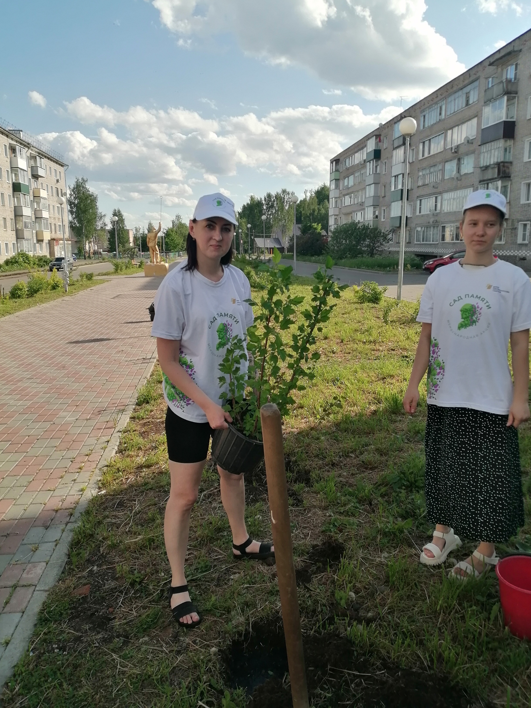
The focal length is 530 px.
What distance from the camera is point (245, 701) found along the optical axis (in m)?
2.06

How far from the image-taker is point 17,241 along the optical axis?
190ft

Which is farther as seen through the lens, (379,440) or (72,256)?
(72,256)

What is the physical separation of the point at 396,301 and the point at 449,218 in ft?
102

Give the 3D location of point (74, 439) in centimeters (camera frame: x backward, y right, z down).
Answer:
(-506, -183, 82)

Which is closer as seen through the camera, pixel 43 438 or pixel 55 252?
pixel 43 438

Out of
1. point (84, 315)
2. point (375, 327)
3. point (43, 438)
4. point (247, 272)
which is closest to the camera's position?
point (43, 438)

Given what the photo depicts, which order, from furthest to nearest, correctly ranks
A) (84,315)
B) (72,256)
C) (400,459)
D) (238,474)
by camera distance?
(72,256)
(84,315)
(400,459)
(238,474)

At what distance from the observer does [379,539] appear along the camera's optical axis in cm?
313

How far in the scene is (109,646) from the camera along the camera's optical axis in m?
2.36

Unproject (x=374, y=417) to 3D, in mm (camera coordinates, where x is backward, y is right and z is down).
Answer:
(-5238, 1085, 626)

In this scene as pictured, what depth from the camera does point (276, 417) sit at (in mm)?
1579

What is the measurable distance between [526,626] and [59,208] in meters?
82.4

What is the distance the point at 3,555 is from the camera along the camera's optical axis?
312 centimetres

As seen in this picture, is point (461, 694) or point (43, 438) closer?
point (461, 694)

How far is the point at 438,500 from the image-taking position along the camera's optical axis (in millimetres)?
2771

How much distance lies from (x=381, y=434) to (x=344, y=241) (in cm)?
4509

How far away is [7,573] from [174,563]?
108 cm

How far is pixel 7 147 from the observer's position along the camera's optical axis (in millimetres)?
56344

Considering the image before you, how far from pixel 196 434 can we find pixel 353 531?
1.40 m

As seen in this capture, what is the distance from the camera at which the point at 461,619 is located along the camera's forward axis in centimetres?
245

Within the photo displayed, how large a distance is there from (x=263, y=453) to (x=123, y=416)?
144 inches

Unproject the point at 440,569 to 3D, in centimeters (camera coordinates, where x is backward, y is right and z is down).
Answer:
(-283, 94, 116)
